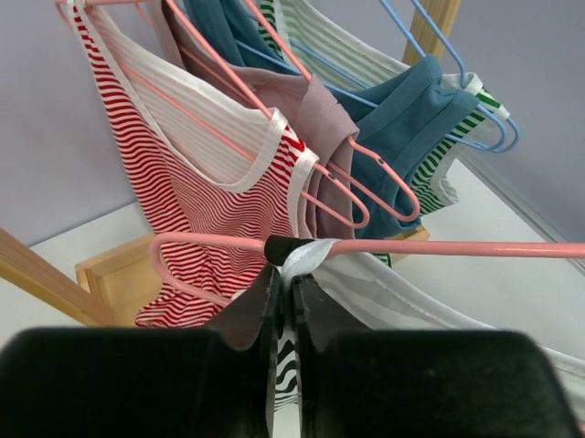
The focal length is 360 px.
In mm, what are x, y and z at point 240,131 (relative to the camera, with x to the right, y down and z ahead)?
(-46, -79, 309)

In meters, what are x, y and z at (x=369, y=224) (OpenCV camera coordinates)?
(0.099, 0.002, 0.467)

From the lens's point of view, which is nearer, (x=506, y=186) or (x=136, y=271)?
(x=136, y=271)

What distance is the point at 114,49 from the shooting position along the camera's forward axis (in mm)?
350

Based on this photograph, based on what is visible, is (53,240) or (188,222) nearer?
(188,222)

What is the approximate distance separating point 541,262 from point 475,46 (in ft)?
1.454

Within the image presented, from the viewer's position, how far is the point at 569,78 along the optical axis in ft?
1.950

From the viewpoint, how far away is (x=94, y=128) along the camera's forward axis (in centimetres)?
56.2

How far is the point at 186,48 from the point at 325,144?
0.208m

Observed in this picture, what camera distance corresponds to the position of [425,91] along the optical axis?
0.950ft

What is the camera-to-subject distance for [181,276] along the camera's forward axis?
1.983 feet

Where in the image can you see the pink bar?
(457, 247)

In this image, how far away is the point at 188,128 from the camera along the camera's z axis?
1.214 ft

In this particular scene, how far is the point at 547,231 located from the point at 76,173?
0.893 metres

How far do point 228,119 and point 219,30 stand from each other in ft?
0.453

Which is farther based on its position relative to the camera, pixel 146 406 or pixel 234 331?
pixel 234 331

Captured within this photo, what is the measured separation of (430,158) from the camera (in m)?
0.386

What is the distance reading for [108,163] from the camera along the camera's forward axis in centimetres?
62.7
